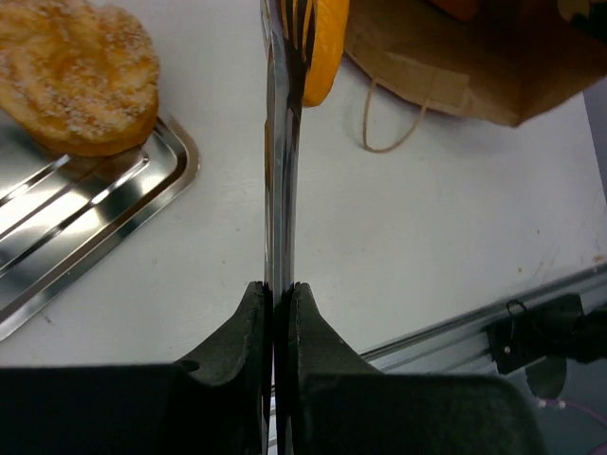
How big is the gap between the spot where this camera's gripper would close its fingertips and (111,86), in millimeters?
221

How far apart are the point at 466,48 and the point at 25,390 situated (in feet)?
1.95

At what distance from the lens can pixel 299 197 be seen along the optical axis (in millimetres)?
414

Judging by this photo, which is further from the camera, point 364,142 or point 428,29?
point 428,29

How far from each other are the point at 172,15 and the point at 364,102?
0.24m

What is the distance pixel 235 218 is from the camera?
1.257ft

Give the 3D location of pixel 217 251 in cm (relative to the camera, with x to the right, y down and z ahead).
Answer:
(-9.3, 2.1, 37.3)

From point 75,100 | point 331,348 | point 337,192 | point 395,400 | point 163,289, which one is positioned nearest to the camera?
point 395,400

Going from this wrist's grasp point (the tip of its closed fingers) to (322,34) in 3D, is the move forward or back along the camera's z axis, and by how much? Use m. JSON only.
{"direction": "forward", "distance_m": 0.035}

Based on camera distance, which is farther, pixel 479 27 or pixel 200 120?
pixel 479 27

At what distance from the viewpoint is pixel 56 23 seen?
10.30 inches

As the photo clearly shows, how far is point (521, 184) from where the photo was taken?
569 mm

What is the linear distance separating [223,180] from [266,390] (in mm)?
297

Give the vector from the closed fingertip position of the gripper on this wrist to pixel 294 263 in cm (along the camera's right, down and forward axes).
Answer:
(-0.8, 1.2, 25.7)

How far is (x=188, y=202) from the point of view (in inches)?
14.39

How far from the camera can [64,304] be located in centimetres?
31.6

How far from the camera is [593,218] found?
0.64 metres

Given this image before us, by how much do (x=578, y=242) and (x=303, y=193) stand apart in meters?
0.51

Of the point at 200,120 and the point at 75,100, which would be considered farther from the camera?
the point at 200,120

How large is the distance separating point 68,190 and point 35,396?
0.35m

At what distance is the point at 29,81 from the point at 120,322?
20.3 centimetres

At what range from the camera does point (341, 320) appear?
1.385 ft

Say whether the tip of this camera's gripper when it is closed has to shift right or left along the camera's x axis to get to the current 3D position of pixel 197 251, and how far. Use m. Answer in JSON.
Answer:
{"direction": "left", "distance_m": 0.102}

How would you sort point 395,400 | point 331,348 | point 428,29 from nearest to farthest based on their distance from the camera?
1. point 395,400
2. point 331,348
3. point 428,29

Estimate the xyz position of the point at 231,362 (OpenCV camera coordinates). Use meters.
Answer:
(-0.016, 0.027, 0.076)

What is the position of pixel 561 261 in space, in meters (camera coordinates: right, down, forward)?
(0.411, 0.050, 0.595)

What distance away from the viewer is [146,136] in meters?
0.34
